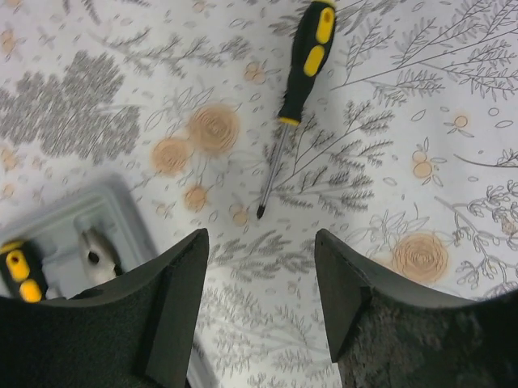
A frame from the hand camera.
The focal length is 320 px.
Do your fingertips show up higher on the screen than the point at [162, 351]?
yes
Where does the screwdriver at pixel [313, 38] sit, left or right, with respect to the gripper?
right
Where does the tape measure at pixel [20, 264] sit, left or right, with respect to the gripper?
left
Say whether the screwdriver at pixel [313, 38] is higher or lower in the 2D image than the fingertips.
higher
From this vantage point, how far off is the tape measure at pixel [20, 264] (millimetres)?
roughly 240 millimetres
